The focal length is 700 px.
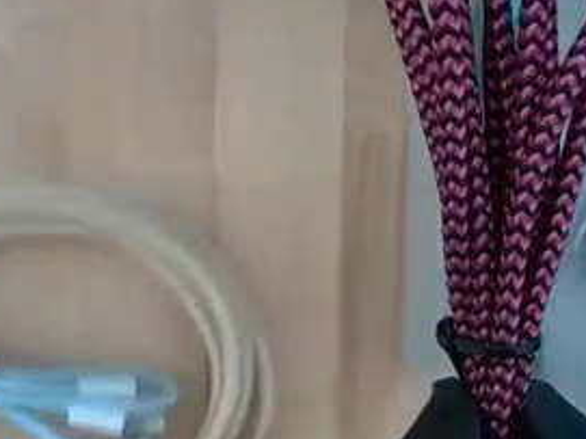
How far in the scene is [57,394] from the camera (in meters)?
0.222

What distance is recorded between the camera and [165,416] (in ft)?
0.781

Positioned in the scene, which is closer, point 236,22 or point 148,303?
point 148,303

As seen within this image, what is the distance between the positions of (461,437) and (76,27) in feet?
0.720

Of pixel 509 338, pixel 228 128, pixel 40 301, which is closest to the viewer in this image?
pixel 509 338

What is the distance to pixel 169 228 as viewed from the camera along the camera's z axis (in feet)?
0.819

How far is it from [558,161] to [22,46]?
209mm

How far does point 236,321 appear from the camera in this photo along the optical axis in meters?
0.240

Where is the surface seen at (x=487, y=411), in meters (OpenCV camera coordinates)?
(0.026, 0.026, 0.089)

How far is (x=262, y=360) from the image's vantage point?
0.799 ft

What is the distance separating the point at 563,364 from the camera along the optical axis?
0.899 ft

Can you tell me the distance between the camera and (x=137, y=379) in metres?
0.235

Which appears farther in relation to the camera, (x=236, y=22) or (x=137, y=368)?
(x=236, y=22)

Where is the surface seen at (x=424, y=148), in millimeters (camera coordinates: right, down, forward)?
(53, -28, 275)

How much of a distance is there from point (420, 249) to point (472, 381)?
7.07 inches

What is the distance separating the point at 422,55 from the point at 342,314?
0.580ft

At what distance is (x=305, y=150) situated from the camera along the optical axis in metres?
0.267

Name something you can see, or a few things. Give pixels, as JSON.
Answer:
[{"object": "bundled magenta braided USB cable", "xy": [485, 148]}]
